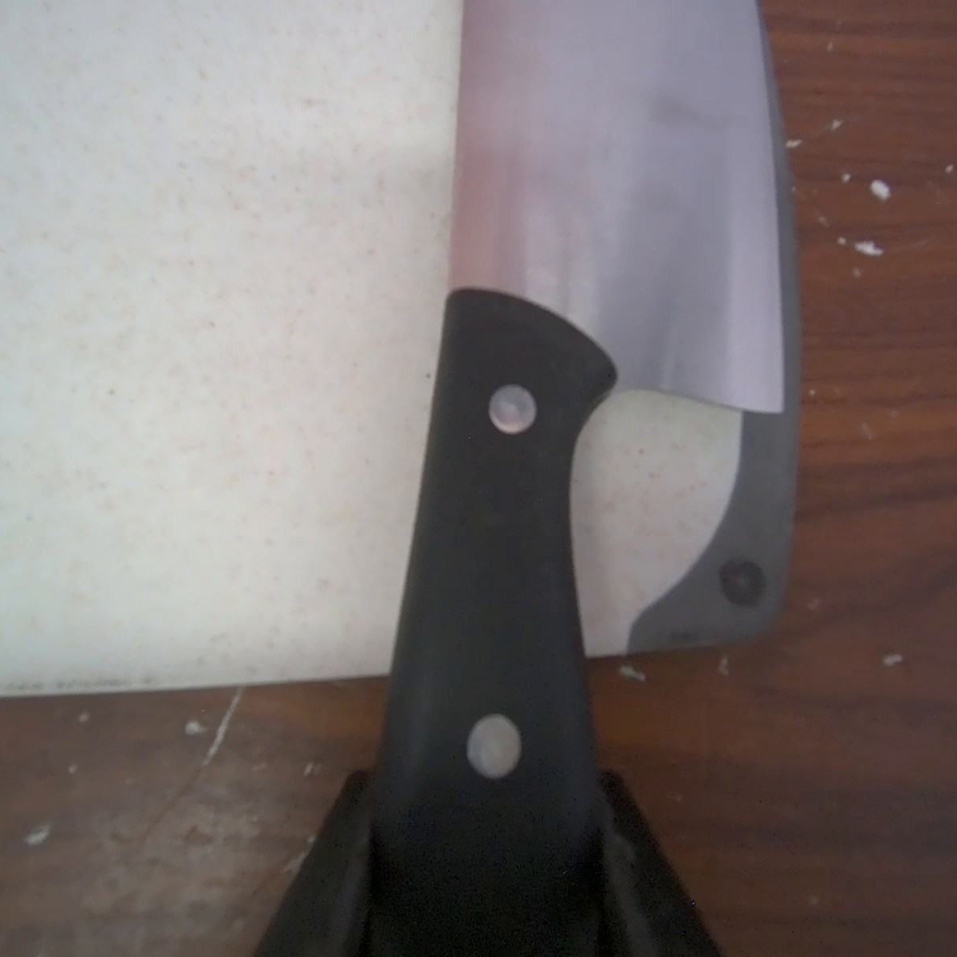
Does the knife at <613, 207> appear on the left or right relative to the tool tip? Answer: Right
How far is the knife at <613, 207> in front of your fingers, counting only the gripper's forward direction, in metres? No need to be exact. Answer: 0.06 metres
